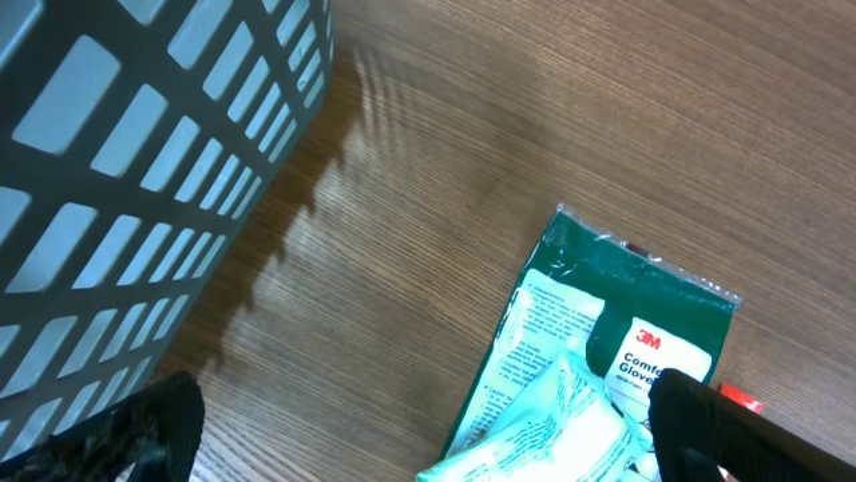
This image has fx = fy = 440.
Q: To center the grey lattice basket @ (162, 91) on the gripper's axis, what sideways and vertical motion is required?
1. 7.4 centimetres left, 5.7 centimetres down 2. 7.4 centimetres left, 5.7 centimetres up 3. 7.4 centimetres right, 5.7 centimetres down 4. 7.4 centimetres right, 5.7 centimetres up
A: 2
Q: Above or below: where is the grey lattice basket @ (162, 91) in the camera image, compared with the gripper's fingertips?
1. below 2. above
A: 2
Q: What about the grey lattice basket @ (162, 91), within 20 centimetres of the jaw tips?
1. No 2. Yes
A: 2
